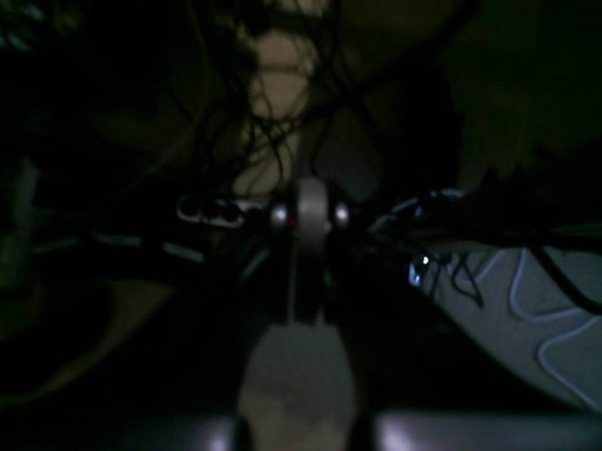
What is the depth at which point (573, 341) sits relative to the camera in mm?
402

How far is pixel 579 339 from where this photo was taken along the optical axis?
0.402 meters

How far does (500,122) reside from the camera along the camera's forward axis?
39.0 cm

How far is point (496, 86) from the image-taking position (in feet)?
1.294

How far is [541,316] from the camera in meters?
0.405

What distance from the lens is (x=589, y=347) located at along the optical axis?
0.401 meters

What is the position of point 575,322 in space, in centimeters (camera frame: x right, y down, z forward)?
(33.1, 11.7, 40.4)

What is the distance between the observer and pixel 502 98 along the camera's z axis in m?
0.393

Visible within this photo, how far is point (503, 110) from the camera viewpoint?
39.1cm
